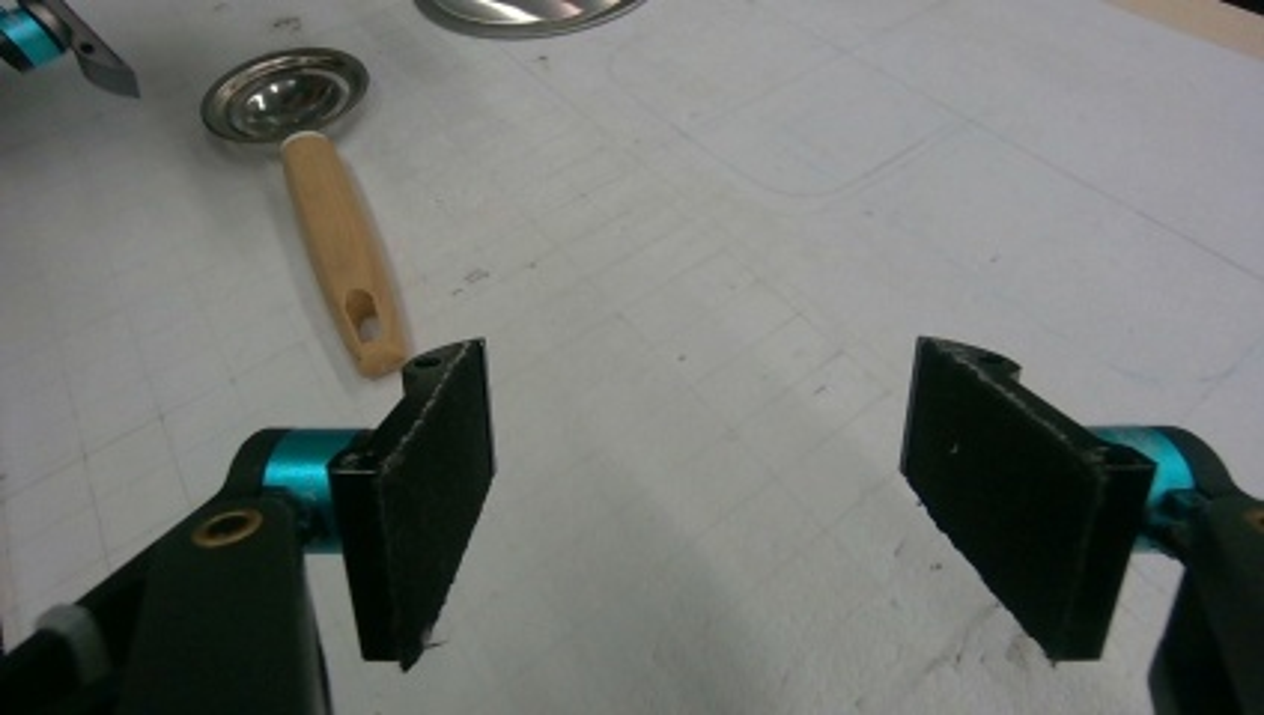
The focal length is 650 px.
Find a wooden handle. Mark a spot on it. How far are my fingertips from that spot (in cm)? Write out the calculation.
Where the fingertips would meet: pixel (682, 394), depth ≈ 11.2 cm
Wooden handle: pixel (344, 251), depth ≈ 22.6 cm
Ahead = object depth - fingertip depth = 22.6 - 11.2 = 11.4 cm
Right of the fingertips ≈ -10.9 cm
Down from the fingertips ≈ -4.3 cm
Straight-line distance = √(ahead² + right² + down²) = √(11.4² + (-10.9)² + (-4.3)²) = 16.3 cm
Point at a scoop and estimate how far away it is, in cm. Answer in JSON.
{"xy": [296, 87], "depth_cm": 30.4}
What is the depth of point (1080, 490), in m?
0.069
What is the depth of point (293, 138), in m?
0.262
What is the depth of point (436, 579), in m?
0.081
